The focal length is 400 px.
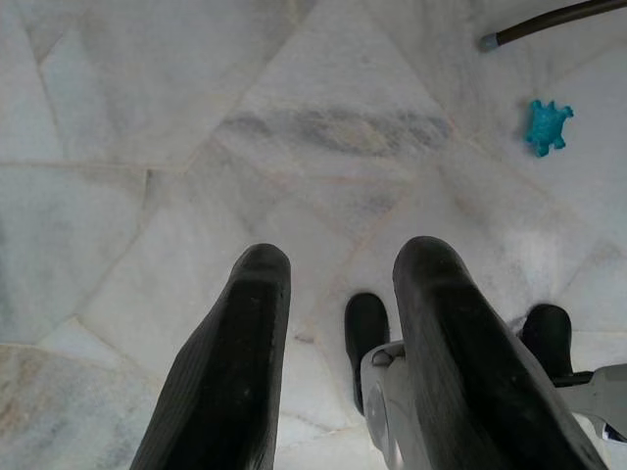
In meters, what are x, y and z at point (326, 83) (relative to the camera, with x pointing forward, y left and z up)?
(0.650, -0.018, 0.249)

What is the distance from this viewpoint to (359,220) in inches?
25.07

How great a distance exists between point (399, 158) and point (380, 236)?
5.10 inches

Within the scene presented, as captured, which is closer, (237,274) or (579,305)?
(237,274)

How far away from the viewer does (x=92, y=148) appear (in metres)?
0.664

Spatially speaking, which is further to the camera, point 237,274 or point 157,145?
point 157,145

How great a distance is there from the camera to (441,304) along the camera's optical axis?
7.2 centimetres

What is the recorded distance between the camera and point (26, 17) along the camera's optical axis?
0.679 meters

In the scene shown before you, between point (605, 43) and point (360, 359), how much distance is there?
63.5 cm

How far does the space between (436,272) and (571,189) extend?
671mm

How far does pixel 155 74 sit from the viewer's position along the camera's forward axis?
0.664 m

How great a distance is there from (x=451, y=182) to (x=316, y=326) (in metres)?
0.313

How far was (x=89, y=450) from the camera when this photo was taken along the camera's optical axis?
0.637m

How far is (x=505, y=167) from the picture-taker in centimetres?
63.4

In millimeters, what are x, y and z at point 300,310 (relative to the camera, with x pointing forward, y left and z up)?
(634, 25, -118)

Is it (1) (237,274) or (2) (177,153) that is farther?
(2) (177,153)

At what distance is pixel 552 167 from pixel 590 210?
0.089 meters

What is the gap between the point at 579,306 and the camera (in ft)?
2.043

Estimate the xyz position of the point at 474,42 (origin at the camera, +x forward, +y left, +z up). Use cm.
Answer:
(64.5, -25.9, 31.6)

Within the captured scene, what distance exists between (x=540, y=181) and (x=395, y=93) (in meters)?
0.271

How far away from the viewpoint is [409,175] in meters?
0.638
